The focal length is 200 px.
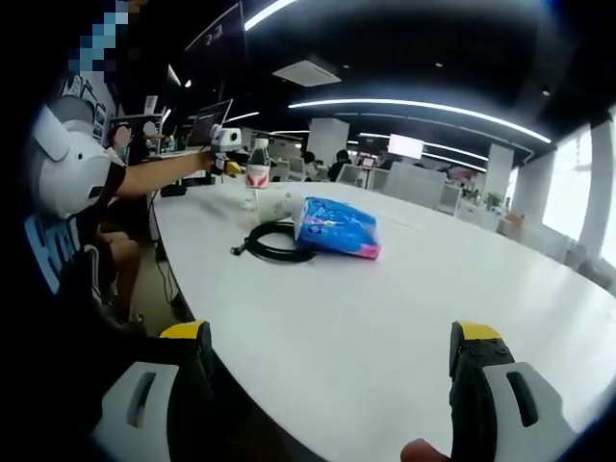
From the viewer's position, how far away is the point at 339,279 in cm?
26.4

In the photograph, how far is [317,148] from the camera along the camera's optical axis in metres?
5.149

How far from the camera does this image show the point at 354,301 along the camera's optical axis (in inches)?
8.83

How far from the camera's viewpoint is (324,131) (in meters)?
4.999

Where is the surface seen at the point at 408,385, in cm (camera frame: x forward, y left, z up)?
(12.2, -6.7, -12.1)

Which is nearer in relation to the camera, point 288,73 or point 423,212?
point 423,212

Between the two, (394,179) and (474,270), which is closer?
(474,270)

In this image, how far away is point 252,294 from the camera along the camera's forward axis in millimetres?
208

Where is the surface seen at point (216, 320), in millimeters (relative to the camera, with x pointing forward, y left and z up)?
(158, 102, -80)

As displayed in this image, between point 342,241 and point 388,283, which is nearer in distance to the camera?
point 388,283

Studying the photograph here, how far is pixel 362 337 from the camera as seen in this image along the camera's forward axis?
0.567 feet

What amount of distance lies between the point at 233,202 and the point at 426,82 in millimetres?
4025

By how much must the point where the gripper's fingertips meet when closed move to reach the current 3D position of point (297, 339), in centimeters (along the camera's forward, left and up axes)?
(3.4, 3.6, -3.6)

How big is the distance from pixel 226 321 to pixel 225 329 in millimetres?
10

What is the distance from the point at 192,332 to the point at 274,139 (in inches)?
225.78

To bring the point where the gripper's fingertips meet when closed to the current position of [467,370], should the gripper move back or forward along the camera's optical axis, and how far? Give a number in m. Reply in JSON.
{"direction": "back", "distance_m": 0.075}

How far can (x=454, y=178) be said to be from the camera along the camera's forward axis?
457.5cm

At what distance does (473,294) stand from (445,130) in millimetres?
5838

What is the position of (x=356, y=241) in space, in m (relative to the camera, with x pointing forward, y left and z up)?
(0.315, -0.048, -0.009)

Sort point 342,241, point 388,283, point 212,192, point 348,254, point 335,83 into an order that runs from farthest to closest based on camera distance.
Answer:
point 335,83
point 212,192
point 348,254
point 342,241
point 388,283

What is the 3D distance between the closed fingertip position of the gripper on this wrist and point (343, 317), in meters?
0.076

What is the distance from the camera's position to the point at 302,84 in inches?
140.12

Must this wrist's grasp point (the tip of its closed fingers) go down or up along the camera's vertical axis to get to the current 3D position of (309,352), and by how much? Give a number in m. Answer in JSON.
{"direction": "down", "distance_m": 0.042}

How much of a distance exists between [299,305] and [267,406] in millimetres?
117

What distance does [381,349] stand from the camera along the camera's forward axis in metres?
0.160

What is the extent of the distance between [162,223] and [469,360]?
48.8 cm

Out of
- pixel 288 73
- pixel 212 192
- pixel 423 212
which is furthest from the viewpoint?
pixel 288 73
